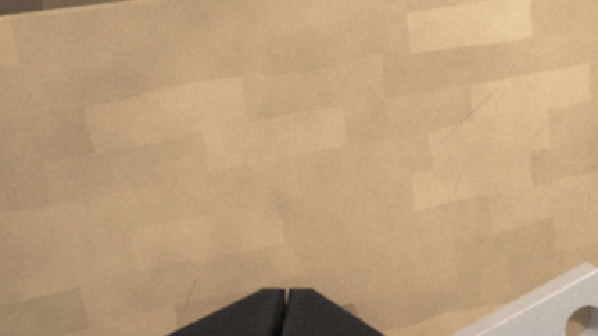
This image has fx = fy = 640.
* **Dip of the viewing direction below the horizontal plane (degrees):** 73
